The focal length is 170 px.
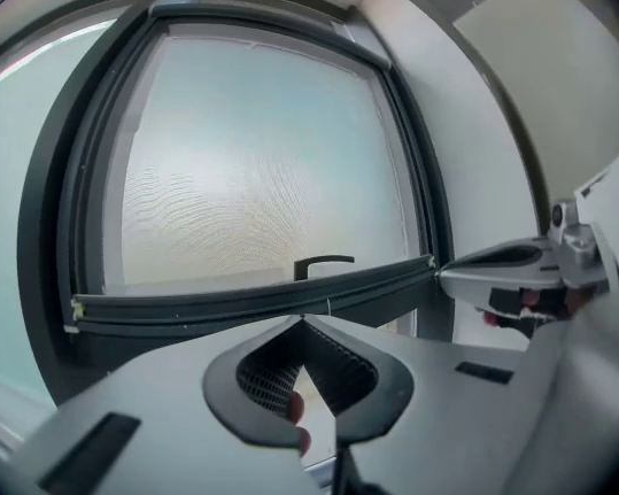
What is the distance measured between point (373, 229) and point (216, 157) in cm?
40.7

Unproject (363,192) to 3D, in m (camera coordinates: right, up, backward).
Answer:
(0.145, 0.146, -0.440)

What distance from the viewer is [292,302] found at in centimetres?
27.9

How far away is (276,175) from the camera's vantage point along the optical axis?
1.104 feet

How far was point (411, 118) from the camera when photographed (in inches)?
17.82

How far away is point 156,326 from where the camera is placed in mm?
186

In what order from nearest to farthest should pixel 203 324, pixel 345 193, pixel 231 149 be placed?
pixel 203 324
pixel 231 149
pixel 345 193

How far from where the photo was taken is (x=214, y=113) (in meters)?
0.279

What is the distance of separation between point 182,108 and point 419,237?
27.29 inches

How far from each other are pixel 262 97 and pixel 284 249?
14.78 inches

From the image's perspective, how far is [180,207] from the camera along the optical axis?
10.13 inches

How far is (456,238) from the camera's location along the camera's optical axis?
44.1 centimetres

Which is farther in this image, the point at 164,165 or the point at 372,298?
the point at 372,298

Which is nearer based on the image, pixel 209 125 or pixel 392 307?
pixel 209 125

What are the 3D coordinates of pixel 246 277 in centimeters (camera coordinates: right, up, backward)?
(-11.5, -5.6, -30.4)

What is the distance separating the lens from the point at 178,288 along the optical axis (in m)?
0.253

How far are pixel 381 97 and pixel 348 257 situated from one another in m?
0.624

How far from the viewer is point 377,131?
0.493 metres

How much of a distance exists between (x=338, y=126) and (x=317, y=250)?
35.4 centimetres

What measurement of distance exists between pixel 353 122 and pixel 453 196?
38.2 centimetres

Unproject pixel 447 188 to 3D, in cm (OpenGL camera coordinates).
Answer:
(43.1, 17.5, -44.5)

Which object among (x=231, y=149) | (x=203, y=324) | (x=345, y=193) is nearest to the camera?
(x=203, y=324)

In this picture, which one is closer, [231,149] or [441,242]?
[231,149]
